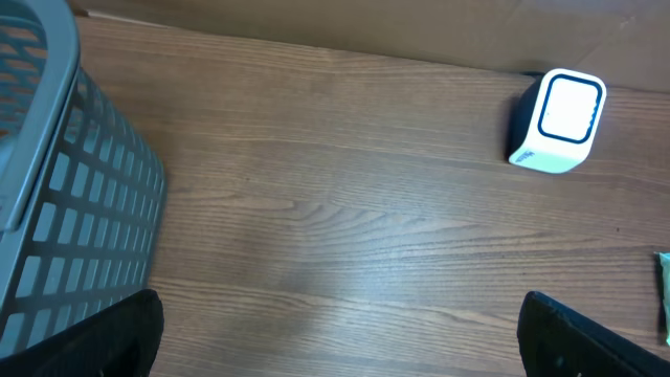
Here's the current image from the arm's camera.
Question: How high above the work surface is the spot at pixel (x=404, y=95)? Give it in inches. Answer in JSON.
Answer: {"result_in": 0.0}

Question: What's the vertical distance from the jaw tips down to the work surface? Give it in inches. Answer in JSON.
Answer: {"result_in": 14.7}

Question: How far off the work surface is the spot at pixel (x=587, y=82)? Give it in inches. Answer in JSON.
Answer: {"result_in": 3.5}

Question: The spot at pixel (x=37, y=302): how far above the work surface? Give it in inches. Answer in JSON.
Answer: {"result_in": 8.3}

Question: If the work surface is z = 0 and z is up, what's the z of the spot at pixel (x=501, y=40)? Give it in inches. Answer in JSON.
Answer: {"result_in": 2.4}

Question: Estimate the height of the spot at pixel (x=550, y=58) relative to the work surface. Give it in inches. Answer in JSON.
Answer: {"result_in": 1.6}

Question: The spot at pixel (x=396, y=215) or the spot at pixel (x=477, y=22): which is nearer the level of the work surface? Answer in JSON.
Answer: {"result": "spot at pixel (x=396, y=215)"}

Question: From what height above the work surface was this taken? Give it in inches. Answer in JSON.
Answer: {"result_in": 18.7}

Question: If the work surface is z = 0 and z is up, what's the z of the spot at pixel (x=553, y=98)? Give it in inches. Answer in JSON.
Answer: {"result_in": 3.1}

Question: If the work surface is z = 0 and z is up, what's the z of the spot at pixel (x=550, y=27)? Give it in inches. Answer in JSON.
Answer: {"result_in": 3.9}

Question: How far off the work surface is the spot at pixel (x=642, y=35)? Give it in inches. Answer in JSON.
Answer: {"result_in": 4.2}

